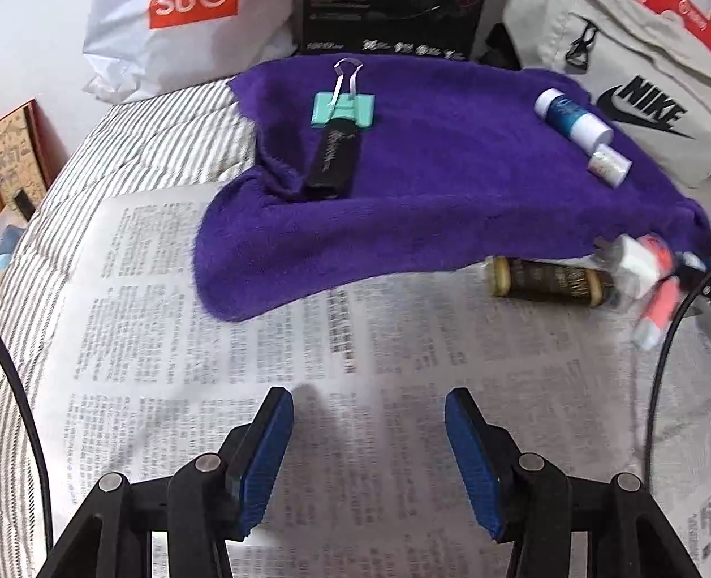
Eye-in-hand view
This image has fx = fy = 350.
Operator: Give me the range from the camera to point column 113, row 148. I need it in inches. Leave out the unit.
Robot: 9.2
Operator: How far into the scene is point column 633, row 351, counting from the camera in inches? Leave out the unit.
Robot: 5.7
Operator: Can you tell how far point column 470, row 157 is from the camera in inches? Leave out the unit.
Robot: 8.8
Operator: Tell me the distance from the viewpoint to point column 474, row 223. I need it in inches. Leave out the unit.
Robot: 5.9
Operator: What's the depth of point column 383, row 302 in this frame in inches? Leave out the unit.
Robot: 6.2
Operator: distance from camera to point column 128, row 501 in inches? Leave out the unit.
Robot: 2.3
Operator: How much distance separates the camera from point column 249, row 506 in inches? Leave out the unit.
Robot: 2.6
